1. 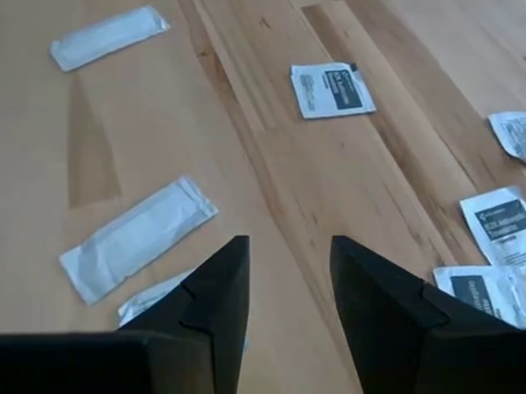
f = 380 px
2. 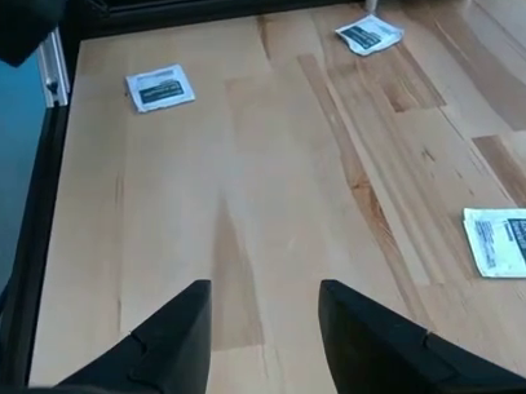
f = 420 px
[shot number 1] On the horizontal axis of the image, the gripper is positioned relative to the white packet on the right.
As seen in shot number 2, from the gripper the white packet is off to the right.
